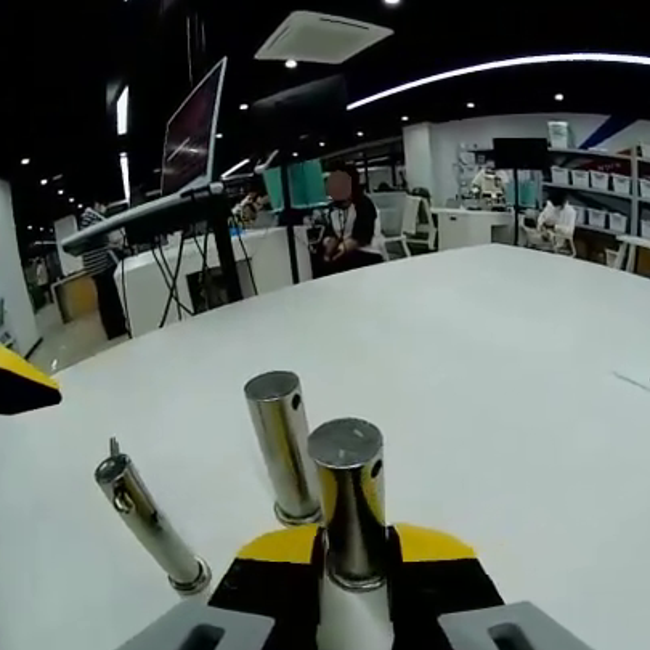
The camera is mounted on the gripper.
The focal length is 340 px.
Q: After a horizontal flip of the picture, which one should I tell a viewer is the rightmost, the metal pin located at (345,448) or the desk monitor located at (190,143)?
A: the desk monitor
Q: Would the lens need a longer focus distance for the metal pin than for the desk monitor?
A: no
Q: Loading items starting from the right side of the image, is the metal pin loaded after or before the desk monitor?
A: before
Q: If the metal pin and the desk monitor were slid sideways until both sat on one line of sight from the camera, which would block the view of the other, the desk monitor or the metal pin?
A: the metal pin
